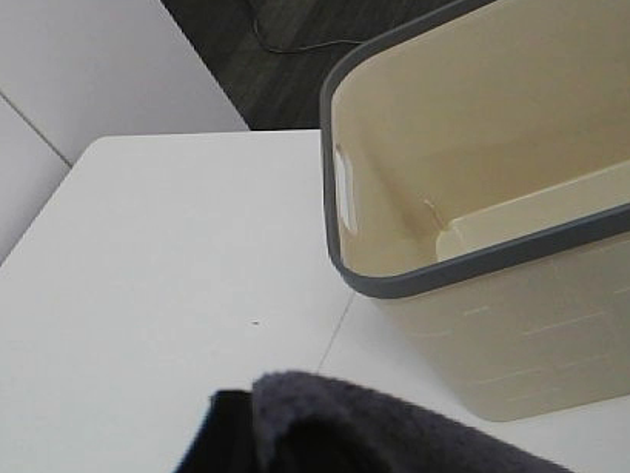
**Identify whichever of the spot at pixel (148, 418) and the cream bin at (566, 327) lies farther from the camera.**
The spot at pixel (148, 418).

